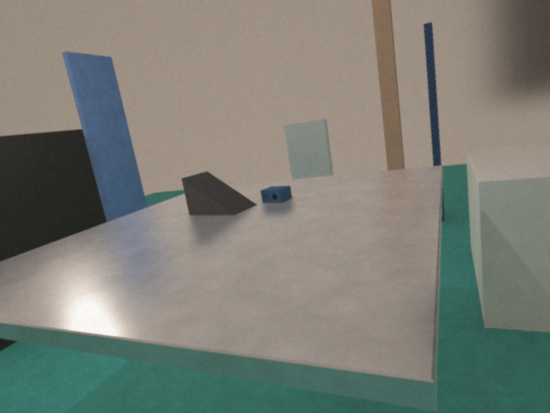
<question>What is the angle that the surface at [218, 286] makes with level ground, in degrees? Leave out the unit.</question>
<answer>0</answer>
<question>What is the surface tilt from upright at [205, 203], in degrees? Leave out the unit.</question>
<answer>0</answer>
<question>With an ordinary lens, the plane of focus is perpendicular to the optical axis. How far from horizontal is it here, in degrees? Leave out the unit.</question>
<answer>78</answer>
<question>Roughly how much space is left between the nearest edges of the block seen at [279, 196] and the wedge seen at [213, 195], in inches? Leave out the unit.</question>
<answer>0.8</answer>
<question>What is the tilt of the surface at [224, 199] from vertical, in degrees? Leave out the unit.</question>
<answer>57</answer>
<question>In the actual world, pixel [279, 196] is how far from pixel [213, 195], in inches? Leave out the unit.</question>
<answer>7.0</answer>
